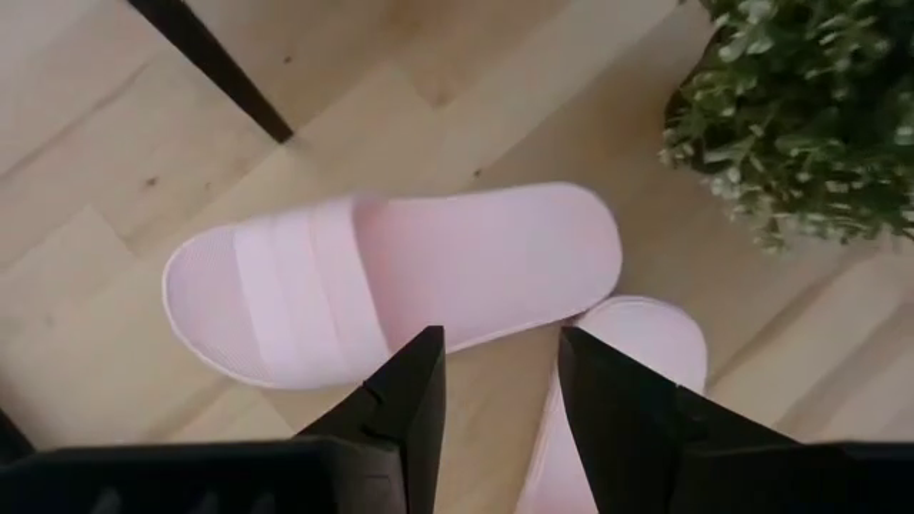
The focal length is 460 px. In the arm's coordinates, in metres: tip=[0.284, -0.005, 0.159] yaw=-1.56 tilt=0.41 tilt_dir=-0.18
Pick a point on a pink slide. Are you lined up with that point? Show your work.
Pink slide: at (306, 287)
Spot straight below the gripper: (455, 308)
Error right in the image ≈ -0.075 m
Error up in the image ≈ 0.013 m
Image right, in the arm's axes = (cos(yaw), sin(yaw)) = (cos(-1.56), sin(-1.56)) = (0.011, -1.000)
Image up, in the arm's axes = (-sin(yaw), cos(yaw)) = (1.000, 0.011)
Move = error right × image right + error up × image up = -0.075 × (0.011, -1.000) + 0.013 × (1.000, 0.011) = (0.012, 0.075) m
Target = tip + move = (0.284, -0.005) + (0.012, 0.075) = (0.296, 0.070) m
Distance to move = √(0.012² + 0.075²) = 0.076 m
Lined up (within 0.02 m)? 0.076 ≥ 0.02, so no
